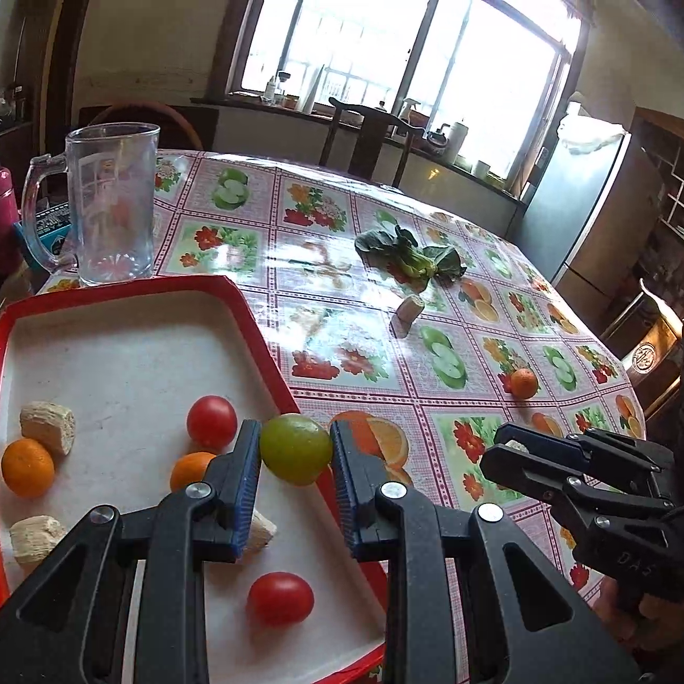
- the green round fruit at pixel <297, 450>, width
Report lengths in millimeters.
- 27 mm
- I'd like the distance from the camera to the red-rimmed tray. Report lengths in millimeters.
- 224 mm
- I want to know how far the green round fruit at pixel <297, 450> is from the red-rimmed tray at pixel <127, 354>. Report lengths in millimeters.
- 175 mm
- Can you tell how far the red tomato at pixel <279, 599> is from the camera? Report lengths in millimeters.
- 116 mm
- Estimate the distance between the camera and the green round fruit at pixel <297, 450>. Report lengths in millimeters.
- 108 mm
